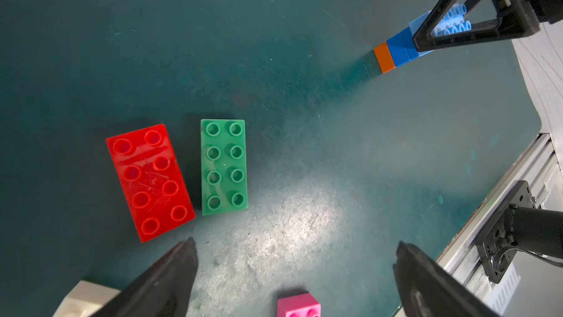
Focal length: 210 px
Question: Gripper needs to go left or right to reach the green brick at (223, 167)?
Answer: I'm going with left.

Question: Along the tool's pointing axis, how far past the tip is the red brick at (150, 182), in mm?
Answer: 44 mm from the fingertips.

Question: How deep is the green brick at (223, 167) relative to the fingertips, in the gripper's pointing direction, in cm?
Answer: 6.4 cm or so.

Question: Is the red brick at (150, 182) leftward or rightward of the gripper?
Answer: Left, that's it.

